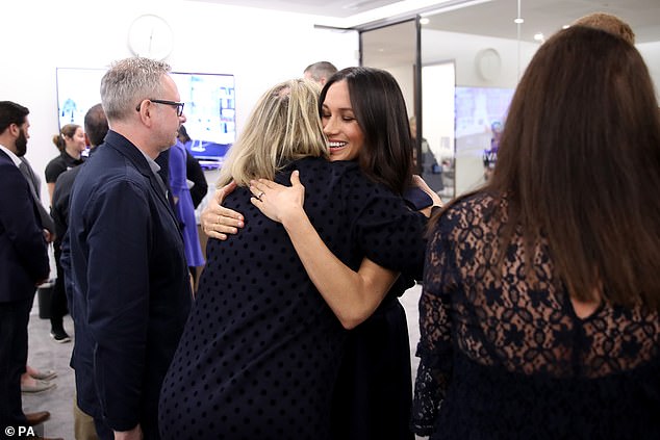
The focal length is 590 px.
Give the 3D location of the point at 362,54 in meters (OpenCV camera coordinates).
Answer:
(0.37, -1.85, 6.61)

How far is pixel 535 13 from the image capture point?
176 inches

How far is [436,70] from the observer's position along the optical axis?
5480 mm

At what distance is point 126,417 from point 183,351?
1.35 feet

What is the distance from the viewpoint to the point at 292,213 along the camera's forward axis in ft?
4.15

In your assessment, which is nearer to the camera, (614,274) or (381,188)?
(614,274)

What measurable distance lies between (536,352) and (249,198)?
725 mm

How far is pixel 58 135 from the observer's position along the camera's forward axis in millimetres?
5234

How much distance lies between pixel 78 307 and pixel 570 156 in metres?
1.57

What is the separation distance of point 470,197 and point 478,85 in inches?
167

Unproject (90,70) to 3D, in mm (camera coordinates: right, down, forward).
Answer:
(-2267, -1417, 5602)

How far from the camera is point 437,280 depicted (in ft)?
3.47

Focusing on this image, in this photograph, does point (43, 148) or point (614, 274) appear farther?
point (43, 148)

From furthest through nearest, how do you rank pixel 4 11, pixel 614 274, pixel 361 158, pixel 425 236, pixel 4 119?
pixel 4 11
pixel 4 119
pixel 361 158
pixel 425 236
pixel 614 274

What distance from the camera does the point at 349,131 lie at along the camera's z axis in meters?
1.50

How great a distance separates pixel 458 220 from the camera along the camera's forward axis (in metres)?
1.04

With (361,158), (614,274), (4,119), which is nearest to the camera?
(614,274)

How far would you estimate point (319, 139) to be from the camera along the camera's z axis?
141 centimetres

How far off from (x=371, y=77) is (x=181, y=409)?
35.6 inches

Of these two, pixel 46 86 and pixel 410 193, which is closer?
pixel 410 193

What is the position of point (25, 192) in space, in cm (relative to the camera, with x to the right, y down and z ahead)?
(-141, -13, 275)

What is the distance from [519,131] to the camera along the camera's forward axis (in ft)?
3.29

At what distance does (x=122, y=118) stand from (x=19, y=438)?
181 cm
